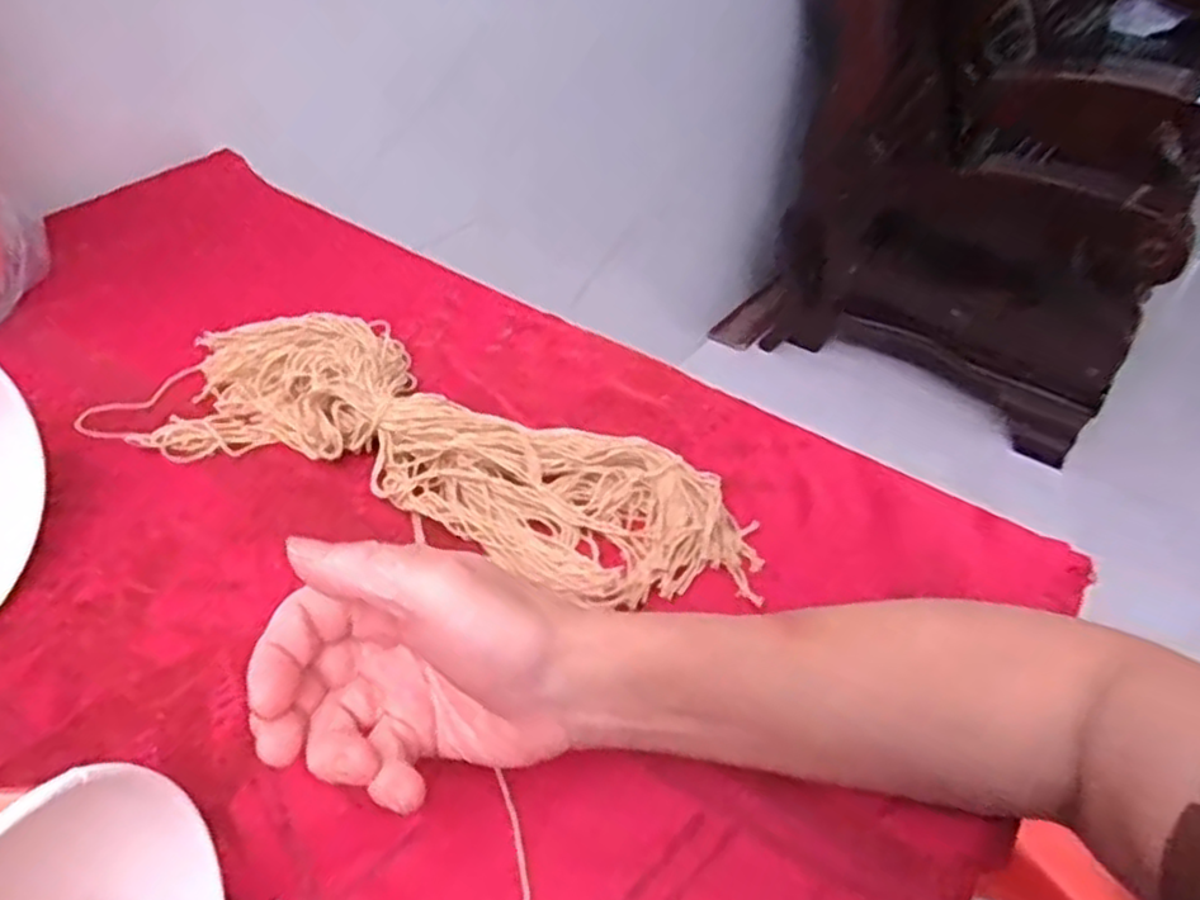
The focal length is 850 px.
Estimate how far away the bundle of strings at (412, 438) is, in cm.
50.2
